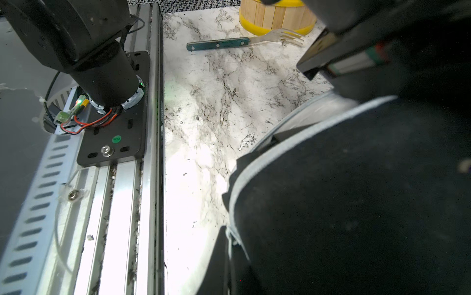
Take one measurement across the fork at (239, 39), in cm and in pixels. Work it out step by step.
Actual span ≈ 20.7 cm
Edges: (202, 41), (301, 37)
Span in the image = √((301 - 202)² + (41 - 37)²) = 99 px
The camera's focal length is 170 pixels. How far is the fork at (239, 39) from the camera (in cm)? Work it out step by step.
Distance = focal length × actual span / span in the image = 170 × 20.7 / 99 = 35.5 cm
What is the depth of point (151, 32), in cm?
35.8
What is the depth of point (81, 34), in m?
0.14
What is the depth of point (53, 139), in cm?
21.9
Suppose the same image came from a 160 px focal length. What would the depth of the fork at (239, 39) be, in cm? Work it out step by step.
Distance = focal length × actual span / span in the image = 160 × 20.7 / 99 = 33.5 cm
